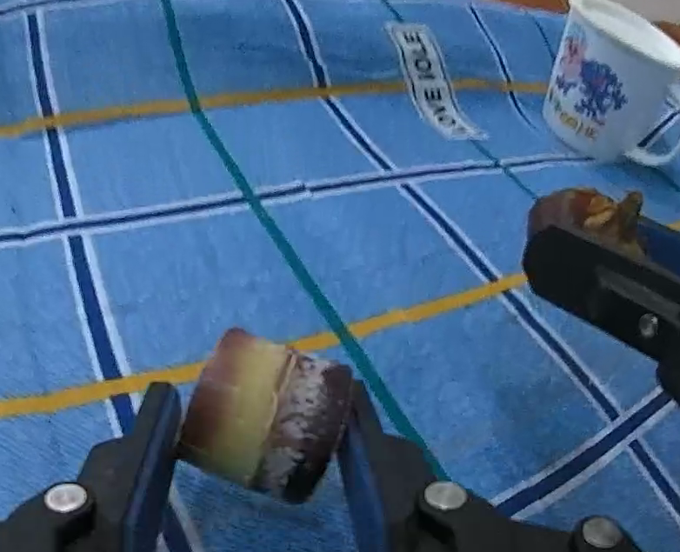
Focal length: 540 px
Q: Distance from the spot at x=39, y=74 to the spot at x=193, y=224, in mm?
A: Best guess: 130 mm.
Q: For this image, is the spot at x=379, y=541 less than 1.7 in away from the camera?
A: no
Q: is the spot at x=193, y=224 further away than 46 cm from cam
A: no
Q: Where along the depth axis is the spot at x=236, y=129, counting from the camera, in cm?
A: That's 26 cm.
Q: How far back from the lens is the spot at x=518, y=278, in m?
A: Roughly 0.22 m.
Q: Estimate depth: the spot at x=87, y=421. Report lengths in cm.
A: Roughly 14 cm from the viewpoint.
